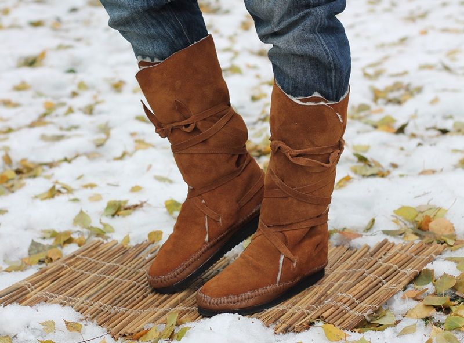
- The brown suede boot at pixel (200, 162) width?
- ~127 millimeters
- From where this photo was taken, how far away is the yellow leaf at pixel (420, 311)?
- ~1149 millimeters
